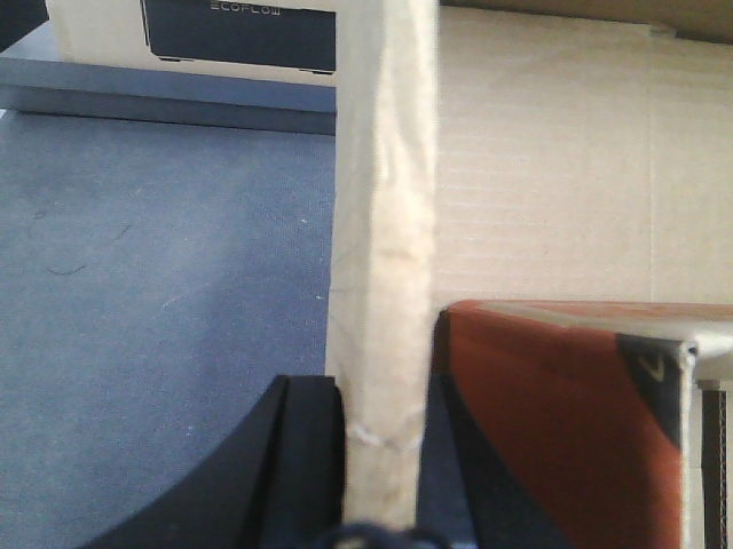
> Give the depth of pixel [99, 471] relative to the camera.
around 46 cm
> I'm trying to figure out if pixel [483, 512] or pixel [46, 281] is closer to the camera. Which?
pixel [483, 512]
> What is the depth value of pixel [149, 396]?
around 51 cm
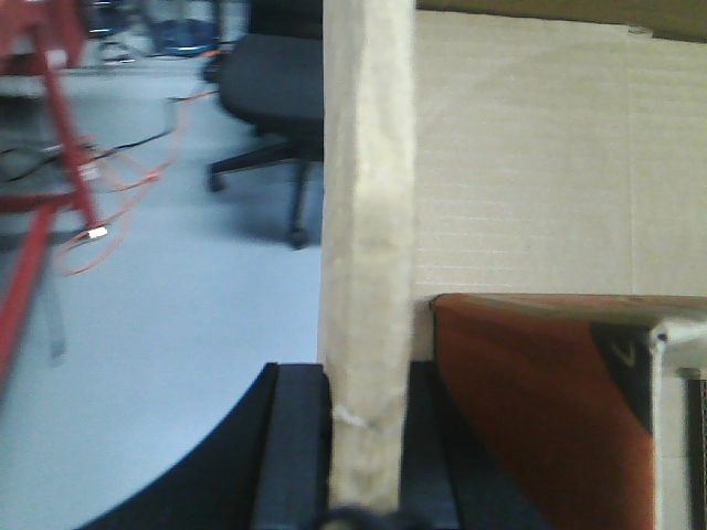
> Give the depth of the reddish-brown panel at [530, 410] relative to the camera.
around 13 cm
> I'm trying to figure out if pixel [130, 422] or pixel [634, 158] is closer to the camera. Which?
pixel [634, 158]
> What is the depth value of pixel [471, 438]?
around 9 cm
